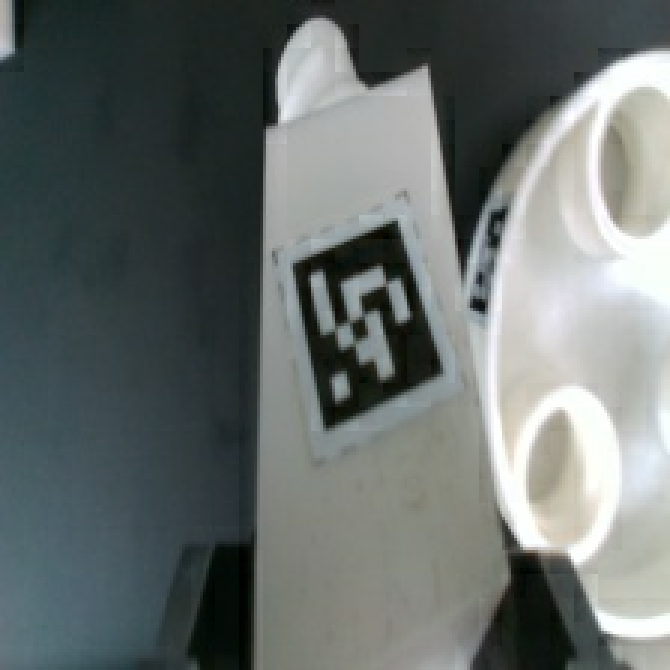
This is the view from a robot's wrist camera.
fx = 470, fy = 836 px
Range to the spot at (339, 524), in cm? approx. 7.0 centimetres
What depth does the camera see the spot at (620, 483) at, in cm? approx. 16.5 centimetres
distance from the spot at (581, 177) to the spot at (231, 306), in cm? approx. 11.6 centimetres
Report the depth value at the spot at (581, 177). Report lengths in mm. approx. 143 millimetres
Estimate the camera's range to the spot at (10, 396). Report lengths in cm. approx. 17.0 centimetres
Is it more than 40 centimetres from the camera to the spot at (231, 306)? no
